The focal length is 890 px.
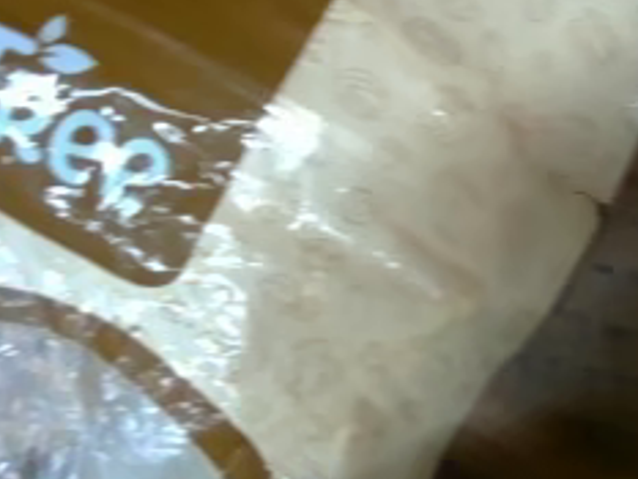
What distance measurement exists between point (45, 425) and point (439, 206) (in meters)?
0.061

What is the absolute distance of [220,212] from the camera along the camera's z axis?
115 mm

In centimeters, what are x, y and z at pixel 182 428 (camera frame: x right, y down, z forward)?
(-1.8, 2.6, 12.3)

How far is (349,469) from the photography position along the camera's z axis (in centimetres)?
12.4

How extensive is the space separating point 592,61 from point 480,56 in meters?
0.015

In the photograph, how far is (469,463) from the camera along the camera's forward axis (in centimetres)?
12.5

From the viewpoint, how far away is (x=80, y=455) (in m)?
0.125

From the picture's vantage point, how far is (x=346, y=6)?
11.8 cm

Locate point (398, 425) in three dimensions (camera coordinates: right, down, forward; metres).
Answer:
(0.011, 0.026, 0.123)

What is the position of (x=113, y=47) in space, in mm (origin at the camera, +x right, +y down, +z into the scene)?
(-25, -24, 115)

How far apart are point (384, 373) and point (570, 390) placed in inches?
1.01

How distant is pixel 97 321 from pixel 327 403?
0.032 meters

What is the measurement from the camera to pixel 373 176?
115 mm

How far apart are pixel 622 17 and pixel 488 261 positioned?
0.038m

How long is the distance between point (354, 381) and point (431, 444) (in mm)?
16

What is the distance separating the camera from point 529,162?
0.379 ft

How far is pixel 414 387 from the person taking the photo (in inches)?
4.77

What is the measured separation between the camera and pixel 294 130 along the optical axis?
0.376 ft
